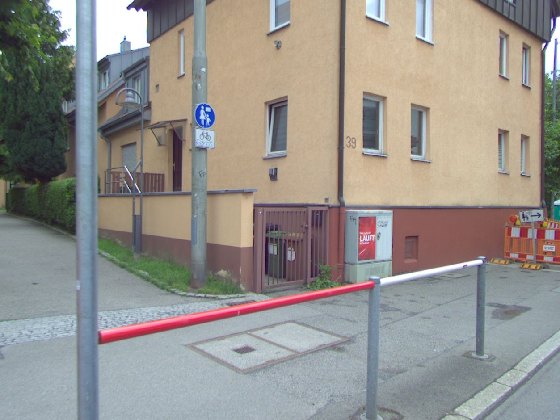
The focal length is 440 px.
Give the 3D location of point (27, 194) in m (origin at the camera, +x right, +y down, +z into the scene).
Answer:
(-10.68, -0.64, 17.99)

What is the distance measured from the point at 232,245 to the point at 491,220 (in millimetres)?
8580

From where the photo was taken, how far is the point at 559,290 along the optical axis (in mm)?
8520

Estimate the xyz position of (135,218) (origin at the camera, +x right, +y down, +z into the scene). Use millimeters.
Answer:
(-3216, 185, 9653)

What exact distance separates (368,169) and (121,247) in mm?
6157

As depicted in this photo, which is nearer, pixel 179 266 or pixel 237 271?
pixel 237 271

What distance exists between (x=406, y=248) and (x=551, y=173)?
10.1 metres

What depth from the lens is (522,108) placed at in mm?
14358

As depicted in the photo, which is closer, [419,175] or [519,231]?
[419,175]

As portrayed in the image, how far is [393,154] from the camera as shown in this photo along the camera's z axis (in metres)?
9.96

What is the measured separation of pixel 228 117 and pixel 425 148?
4.90 metres

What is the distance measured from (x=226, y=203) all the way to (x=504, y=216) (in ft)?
30.7

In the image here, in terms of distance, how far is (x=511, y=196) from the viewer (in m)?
13.8

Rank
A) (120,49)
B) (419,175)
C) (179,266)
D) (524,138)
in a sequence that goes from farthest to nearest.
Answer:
(524,138)
(419,175)
(179,266)
(120,49)

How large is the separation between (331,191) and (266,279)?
2.09 meters

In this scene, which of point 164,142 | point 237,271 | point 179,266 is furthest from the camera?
point 164,142

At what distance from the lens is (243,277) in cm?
737

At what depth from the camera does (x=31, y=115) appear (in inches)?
568

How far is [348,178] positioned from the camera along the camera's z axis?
9016 mm

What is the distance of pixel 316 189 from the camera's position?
909 cm

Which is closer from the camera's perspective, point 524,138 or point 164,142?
point 164,142

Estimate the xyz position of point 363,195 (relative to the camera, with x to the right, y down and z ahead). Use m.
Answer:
(1.69, -0.30, 9.30)

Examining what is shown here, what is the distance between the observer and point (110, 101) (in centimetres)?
163
